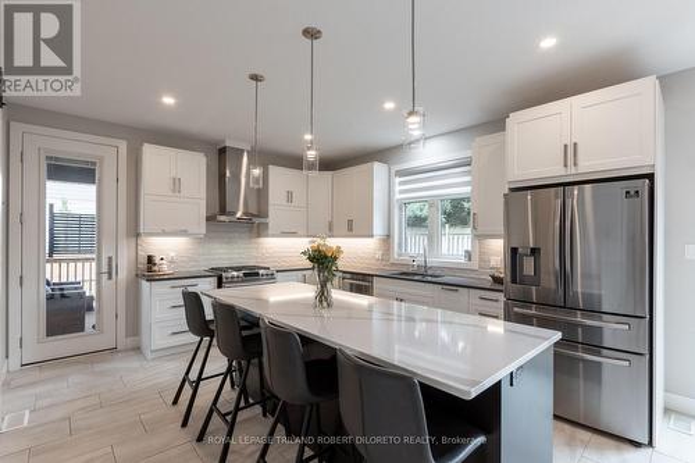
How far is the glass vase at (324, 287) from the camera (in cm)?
237.3
